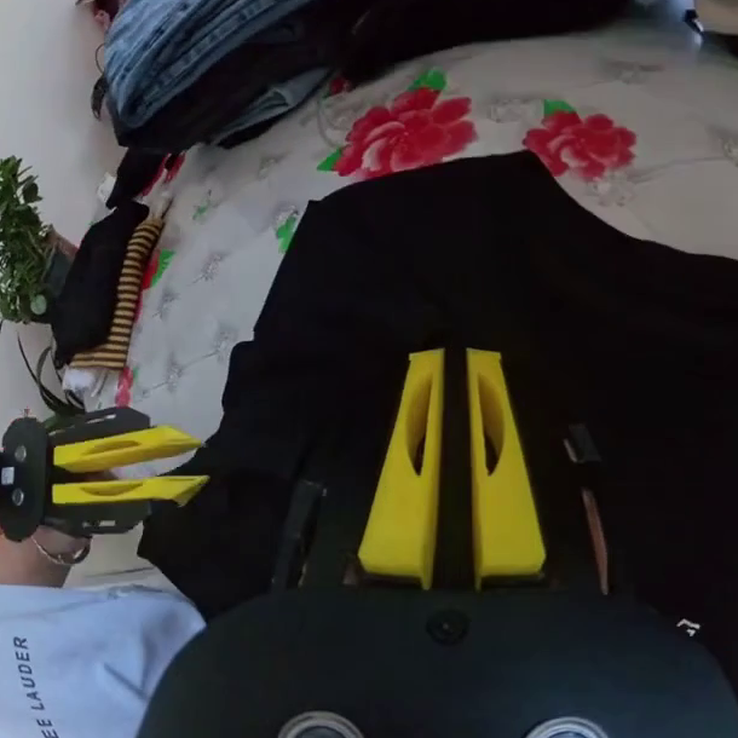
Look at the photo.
Between the surface at (663, 178) and the surface at (574, 634), the greater distance from the camera belongs to the surface at (663, 178).
Between the surface at (719, 251) and the surface at (173, 225), the greater distance from the camera belongs to the surface at (173, 225).
Between the surface at (535, 541) and the surface at (517, 84), the greater distance from the camera belongs to the surface at (517, 84).
In this image, the depth of the surface at (714, 192) is roughly 12 cm.
